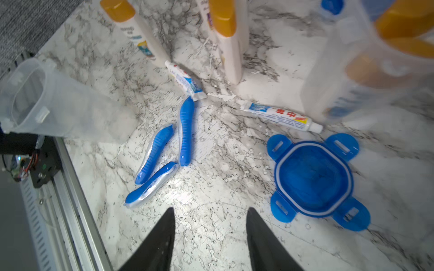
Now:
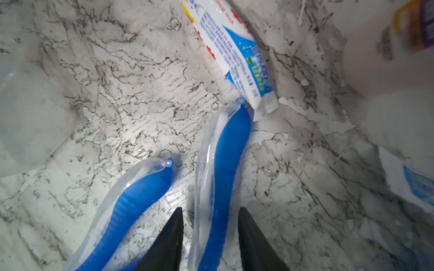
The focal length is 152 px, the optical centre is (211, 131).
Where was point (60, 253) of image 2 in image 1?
[133, 176]
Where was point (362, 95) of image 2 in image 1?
[236, 84]
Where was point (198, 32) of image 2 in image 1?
[176, 80]
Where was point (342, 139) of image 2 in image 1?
[232, 101]
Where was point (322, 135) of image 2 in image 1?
[225, 102]
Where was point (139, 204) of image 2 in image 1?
[161, 139]
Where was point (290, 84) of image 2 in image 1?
[210, 88]
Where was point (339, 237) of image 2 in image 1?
[239, 138]
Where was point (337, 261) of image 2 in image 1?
[240, 148]
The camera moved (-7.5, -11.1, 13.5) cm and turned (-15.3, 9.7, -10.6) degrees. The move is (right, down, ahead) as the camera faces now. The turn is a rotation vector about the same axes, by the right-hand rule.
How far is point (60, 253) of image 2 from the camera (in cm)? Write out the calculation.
Same point in image 1: (133, 176)
Lens distortion: small, but non-square pixels can throw off triangulation
Depth ≈ 11.2 cm
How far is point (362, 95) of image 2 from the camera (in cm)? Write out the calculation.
Same point in image 1: (236, 84)
Lens distortion: small
Corrected for the turn = (236, 84) rotated by (15.3, -9.7, 10.6) degrees = (225, 40)
Disparity in x = 225 − 362 = -137 px
Pixels from centre = 225 − 211 = 14 px
Depth = (focal length × move right − pixels from centre × move ahead) / disparity = (152 × (-7.5) − 14 × 13.5) / (-137) = (-1140 − 189) / (-137) = -1329 / (-137) = 9.7 cm
